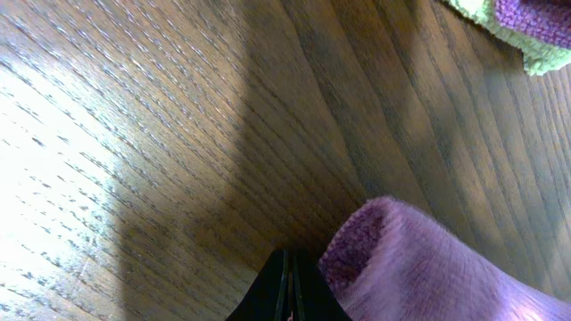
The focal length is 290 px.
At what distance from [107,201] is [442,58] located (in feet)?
0.402

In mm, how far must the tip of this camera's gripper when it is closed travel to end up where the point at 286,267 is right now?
15

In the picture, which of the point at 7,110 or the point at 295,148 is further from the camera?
the point at 295,148

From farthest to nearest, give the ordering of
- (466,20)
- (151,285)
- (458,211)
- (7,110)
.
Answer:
(458,211) → (466,20) → (151,285) → (7,110)

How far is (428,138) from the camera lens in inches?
4.51

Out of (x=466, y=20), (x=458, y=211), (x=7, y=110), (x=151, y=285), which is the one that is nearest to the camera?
(x=7, y=110)

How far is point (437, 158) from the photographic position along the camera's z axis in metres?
0.119

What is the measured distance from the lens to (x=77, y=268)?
77 mm

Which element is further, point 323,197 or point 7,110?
point 323,197

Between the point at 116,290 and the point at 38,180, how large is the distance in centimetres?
3.6

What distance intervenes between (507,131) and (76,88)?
16.5 cm

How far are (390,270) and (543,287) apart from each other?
137 millimetres

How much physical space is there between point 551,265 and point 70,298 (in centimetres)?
23.9

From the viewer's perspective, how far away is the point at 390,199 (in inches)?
4.40

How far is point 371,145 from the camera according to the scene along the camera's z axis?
0.343 feet

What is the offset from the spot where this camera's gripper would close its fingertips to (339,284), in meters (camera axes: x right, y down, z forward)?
(0.020, 0.012, 0.012)

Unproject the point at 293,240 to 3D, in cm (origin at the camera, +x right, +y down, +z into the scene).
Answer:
(0.2, 2.7, 10.0)

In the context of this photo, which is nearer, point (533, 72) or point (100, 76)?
point (100, 76)

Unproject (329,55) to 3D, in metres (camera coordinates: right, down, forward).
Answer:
(0.013, -0.033, 0.091)

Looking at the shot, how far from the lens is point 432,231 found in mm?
117

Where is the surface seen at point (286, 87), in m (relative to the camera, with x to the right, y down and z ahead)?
(0.000, -0.022, 0.088)

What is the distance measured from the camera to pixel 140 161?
77mm

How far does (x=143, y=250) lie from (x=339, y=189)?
2.56 inches

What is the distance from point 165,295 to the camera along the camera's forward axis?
0.087 meters

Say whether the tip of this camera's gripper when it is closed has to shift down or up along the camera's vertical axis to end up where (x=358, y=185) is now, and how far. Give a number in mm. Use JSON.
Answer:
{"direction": "up", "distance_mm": 25}

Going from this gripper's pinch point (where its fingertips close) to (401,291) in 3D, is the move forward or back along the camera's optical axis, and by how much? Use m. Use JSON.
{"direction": "forward", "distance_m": 0.018}

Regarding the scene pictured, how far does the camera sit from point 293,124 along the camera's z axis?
0.092 meters
